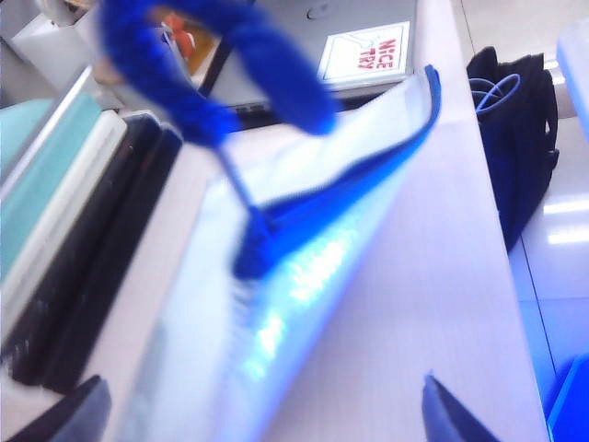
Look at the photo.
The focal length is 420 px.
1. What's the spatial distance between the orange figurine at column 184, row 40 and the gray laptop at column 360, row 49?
21.0 cm
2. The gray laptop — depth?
45.0 cm
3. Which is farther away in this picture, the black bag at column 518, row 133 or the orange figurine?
The black bag
